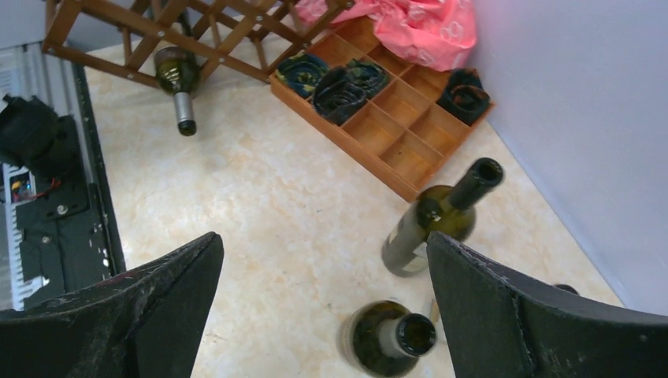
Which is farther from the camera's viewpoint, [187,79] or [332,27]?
[332,27]

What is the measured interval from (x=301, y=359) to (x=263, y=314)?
8.4 centimetres

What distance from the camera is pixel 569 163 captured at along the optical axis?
1.873ft

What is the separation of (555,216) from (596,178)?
10.0cm

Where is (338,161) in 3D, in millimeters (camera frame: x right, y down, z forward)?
(7, -54, 623)

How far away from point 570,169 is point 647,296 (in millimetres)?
225

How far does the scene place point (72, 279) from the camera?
1.647ft

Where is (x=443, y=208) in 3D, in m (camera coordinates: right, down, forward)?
(0.116, 0.018, 0.360)

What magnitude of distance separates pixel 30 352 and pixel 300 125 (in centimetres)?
61.6

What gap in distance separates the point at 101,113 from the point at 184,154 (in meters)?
0.19

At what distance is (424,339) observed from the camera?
0.775ft

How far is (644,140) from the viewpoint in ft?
1.50

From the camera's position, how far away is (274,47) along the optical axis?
72.6 cm

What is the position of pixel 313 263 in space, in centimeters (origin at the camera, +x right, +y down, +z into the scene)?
(-3.2, 11.5, 54.3)

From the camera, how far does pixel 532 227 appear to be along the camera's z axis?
0.60 m

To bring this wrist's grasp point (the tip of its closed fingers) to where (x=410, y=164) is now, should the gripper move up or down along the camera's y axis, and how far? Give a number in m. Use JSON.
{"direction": "up", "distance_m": 0.069}

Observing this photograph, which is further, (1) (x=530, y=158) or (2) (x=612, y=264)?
(1) (x=530, y=158)

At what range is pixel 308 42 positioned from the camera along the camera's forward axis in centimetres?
62.0

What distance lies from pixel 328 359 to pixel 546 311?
0.47 metres

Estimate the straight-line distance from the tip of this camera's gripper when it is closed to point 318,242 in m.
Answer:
0.41

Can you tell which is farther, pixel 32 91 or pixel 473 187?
pixel 32 91

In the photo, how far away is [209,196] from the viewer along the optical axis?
0.58 metres

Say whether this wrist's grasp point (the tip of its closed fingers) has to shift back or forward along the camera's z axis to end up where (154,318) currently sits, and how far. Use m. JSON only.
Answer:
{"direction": "back", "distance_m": 0.059}

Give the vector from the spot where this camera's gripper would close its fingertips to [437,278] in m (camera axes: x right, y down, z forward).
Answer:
(0.045, 0.014, -0.014)

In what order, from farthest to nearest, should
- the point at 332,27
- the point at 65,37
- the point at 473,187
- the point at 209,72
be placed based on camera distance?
the point at 332,27 → the point at 209,72 → the point at 65,37 → the point at 473,187

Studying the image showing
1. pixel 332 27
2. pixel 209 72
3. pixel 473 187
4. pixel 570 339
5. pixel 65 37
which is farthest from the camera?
pixel 332 27

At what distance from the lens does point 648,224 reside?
49.1 centimetres
